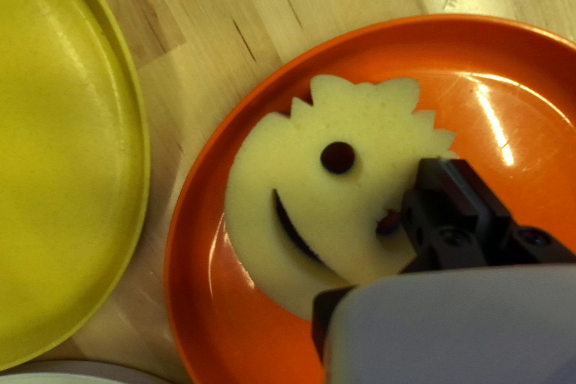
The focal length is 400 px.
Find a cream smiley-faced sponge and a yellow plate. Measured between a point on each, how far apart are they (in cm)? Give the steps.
Cream smiley-faced sponge: at (324, 169), depth ≈ 16.4 cm
Yellow plate: at (38, 137), depth ≈ 19.4 cm
Difference in the image plane ≈ 13.7 cm
Depth difference = 19.4 - 16.4 = 3.0 cm
Distance = sqrt(difference in the image plane^2 + depth difference^2) = sqrt(13.7^2 + 3.0^2) = 14.0 cm
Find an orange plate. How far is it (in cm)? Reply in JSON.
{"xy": [537, 105], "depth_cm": 19.2}
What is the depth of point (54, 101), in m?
0.190
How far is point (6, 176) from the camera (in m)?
0.199
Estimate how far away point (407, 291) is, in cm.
7.5
